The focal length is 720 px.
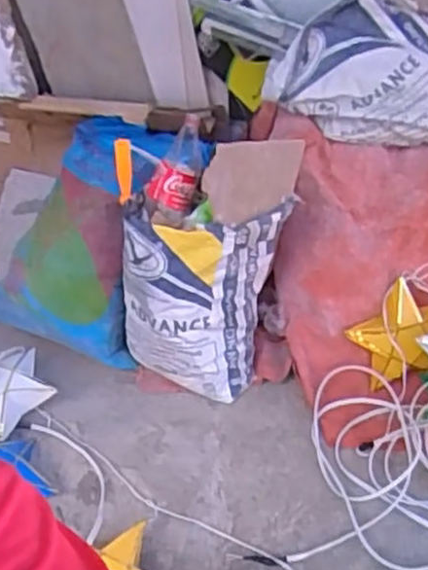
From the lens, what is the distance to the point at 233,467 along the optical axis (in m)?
1.641

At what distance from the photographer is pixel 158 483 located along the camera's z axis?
1.582m

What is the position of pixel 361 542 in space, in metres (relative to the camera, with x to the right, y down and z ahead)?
(0.315, 0.550, 1.466)

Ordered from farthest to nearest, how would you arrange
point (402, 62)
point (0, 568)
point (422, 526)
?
point (402, 62), point (422, 526), point (0, 568)

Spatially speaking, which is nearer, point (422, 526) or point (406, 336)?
point (422, 526)

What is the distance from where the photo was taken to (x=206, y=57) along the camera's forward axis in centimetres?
199.0

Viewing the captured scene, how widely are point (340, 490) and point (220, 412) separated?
358 mm

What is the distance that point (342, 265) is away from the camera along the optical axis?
1.757 meters

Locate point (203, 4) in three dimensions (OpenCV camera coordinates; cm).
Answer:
(-2.2, -67.1, 188.2)

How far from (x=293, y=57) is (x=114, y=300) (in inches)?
27.74

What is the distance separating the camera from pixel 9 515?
32.2 cm

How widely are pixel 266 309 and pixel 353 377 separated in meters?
0.294

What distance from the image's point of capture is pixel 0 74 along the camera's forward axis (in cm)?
204.5

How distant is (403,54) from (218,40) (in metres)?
0.488

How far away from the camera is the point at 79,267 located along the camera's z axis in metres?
1.729

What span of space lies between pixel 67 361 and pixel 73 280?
224 mm

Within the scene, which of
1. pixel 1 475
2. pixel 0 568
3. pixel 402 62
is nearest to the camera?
pixel 0 568

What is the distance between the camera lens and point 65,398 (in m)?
1.744

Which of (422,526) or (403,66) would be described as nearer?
(422,526)

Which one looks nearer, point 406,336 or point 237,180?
point 237,180

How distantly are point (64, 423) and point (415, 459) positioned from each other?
82.5cm

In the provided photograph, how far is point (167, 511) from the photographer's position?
4.991 feet

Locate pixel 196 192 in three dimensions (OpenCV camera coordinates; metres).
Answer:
(-0.035, -0.192, 1.593)
